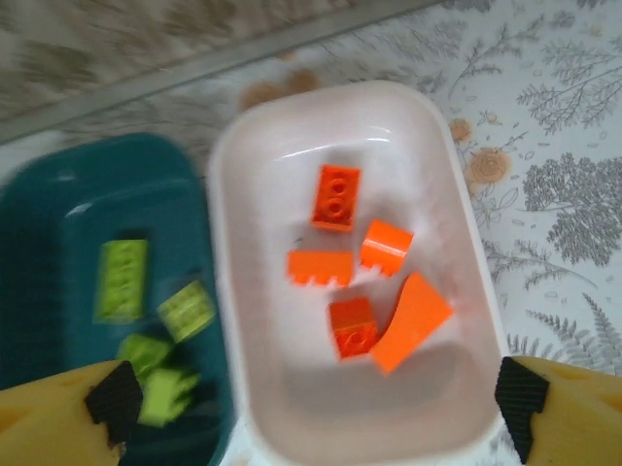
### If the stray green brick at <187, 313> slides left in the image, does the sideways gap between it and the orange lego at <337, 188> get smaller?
No.

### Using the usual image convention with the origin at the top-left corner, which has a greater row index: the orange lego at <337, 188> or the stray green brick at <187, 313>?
The stray green brick.

